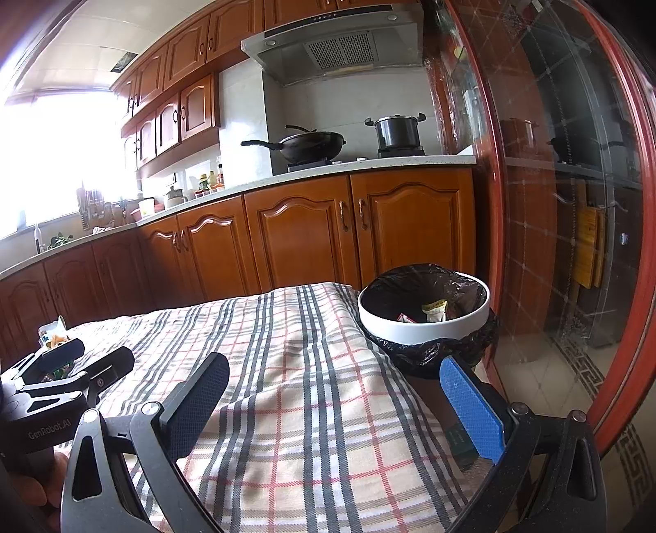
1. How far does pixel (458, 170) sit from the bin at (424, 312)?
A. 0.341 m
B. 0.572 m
B
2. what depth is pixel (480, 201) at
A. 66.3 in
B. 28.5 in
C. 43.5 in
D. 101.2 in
B
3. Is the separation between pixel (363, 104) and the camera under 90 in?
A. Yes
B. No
A
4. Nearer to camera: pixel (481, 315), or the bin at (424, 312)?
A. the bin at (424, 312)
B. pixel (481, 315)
B
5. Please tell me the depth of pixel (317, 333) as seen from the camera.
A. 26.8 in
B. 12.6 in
B
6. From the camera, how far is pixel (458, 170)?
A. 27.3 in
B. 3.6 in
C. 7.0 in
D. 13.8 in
A
